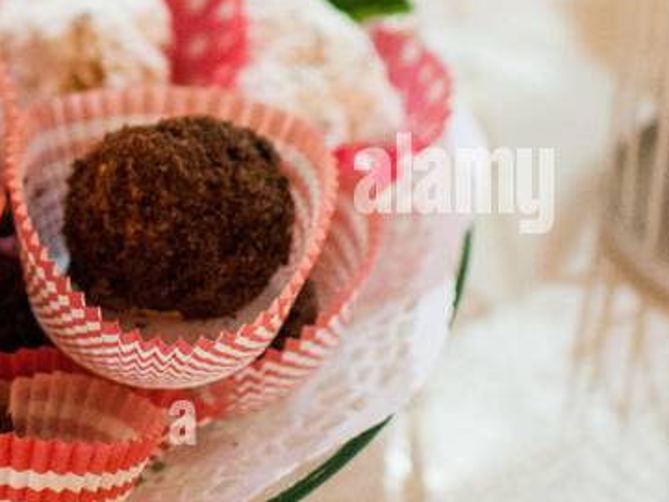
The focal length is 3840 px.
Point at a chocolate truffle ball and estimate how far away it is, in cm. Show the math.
Pixel: (178, 217)
Edge pixels: (65, 236), (290, 199)
Size in the image = √((290 - 65)² + (236 - 199)²) = 228 px
Physical size ≈ 3.6 cm
Depth = focal length × physical size / size in the image = 3840 × 3.6 / 228 = 60.6 cm
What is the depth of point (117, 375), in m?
0.606
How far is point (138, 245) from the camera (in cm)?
60.8
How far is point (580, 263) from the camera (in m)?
0.704
